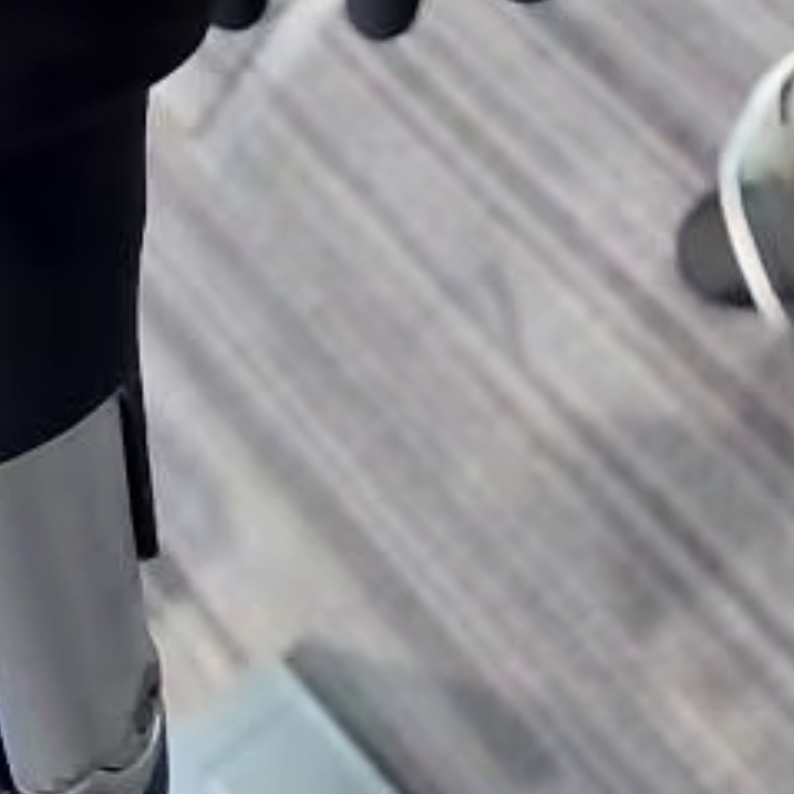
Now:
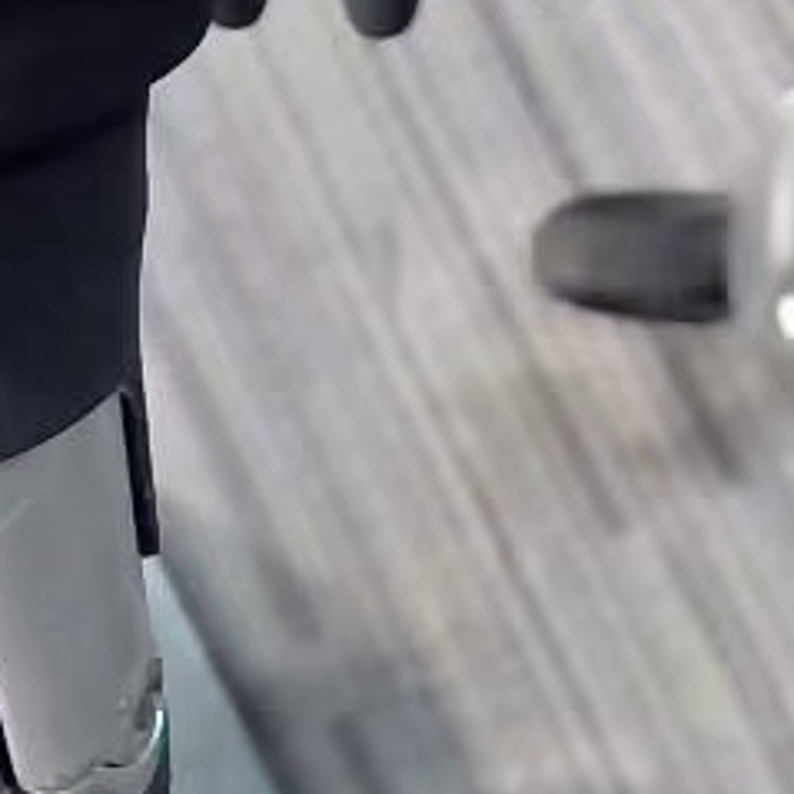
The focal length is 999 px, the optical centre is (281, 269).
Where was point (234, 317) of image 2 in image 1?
[348, 417]
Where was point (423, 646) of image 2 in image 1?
[680, 744]
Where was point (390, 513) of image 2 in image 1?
[591, 591]
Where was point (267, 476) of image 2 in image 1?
[436, 588]
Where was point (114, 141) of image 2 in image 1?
on the gripper
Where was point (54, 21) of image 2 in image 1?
on the gripper
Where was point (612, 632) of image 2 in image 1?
out of view
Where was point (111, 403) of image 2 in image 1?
on the gripper
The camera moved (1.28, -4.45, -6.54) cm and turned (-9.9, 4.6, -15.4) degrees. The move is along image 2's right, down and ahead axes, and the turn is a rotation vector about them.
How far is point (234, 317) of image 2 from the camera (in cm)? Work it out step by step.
In image 1: (348, 417)
Lens distortion: small
Corrected for the turn = (348, 417) rotated by (9.9, -4.6, 15.4) degrees = (250, 247)
Parallax in y = 247 − 317 = -70 px
Pixels from centre = 247 − 269 = -22 px
Depth = (focal length × move down − pixels from centre × move ahead) / parallax = (999 × (-4.45) − (-22) × (-6.54)) / (-70) = (-4445.55 − 143.88) / (-70) = -4589.43 / (-70) = 65.6 cm
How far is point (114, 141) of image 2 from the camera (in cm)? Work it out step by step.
In image 1: it moves with the camera, so can't triangulate
Estimated depth ≈ 6.3 cm
